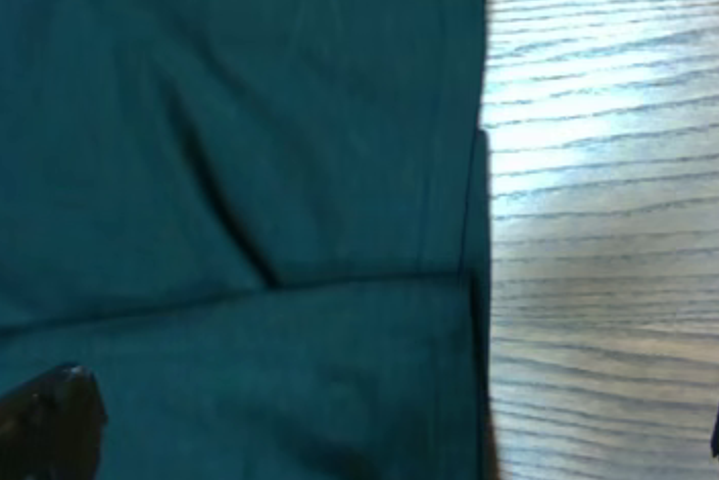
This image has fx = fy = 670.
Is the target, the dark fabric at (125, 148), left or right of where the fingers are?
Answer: left
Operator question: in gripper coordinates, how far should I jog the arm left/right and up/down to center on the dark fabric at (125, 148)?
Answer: left by 14.0 cm, then down by 5.8 cm
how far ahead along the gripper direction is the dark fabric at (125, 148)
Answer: 22.3 cm
